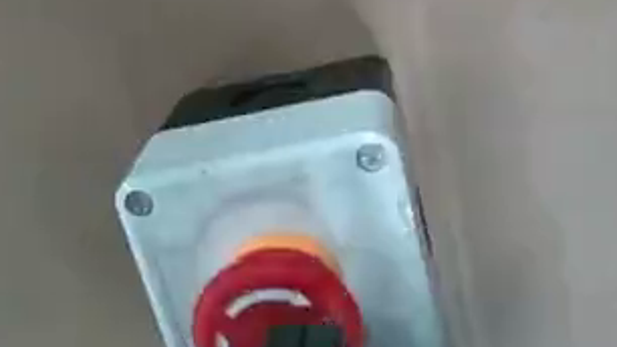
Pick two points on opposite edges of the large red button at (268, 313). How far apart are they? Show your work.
Real size ≈ 3.7 cm
Endpoints: (193, 325), (356, 299)
Apparent size = sqrt((356 - 193)^2 + (325 - 299)^2) = 165 px
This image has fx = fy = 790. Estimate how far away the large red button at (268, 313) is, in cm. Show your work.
Distance from the camera = focal length * real size / apparent size = 790 * 3.7 / 165 = 17.7 cm
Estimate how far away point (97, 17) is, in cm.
24.4
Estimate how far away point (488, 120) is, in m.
0.252
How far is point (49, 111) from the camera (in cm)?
25.5
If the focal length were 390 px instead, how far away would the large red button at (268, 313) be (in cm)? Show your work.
Distance from the camera = focal length * real size / apparent size = 390 * 3.7 / 165 = 8.7 cm
